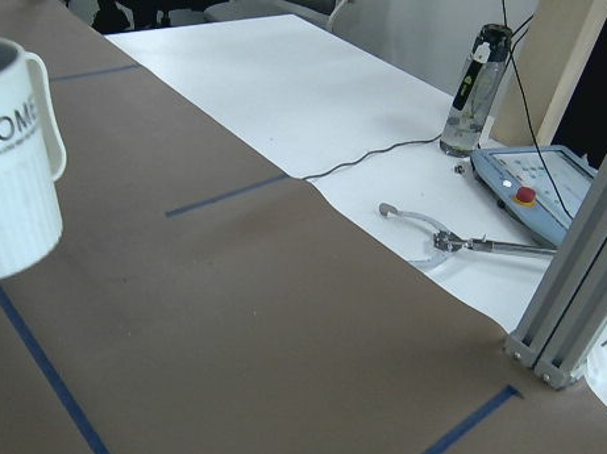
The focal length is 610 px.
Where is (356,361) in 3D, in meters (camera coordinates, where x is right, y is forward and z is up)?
(0.050, 0.578, -0.128)

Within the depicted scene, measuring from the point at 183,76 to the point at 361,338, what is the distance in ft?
2.885

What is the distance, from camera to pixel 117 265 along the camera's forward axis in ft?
2.098

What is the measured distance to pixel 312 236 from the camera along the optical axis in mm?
733

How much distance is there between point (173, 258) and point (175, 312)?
0.084m

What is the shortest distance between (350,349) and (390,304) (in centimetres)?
8.6

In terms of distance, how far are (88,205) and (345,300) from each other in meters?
0.325

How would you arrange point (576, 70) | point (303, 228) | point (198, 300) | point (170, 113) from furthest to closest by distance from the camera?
point (576, 70)
point (170, 113)
point (303, 228)
point (198, 300)

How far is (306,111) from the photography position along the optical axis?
125.9cm

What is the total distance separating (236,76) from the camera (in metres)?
1.345

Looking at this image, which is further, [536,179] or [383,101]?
[383,101]

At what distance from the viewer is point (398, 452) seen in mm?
503

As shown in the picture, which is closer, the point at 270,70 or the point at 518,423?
the point at 518,423

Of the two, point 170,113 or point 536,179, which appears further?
point 536,179

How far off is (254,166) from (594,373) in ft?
1.672

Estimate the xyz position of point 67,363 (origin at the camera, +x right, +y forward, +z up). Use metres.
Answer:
(-0.207, 0.524, -0.121)

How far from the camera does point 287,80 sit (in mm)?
1373

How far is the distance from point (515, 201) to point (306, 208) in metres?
0.420

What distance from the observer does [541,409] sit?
563mm

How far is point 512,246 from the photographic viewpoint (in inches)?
36.11

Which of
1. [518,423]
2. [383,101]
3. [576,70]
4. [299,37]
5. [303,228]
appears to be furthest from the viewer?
[299,37]

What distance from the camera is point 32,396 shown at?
19.31 inches

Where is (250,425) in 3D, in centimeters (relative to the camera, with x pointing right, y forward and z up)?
(-4.4, 50.2, -16.6)
